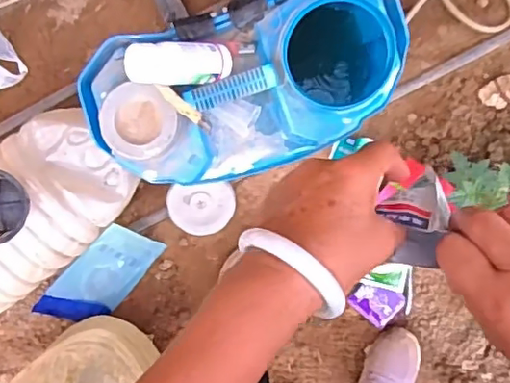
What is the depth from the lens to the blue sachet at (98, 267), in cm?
112.0
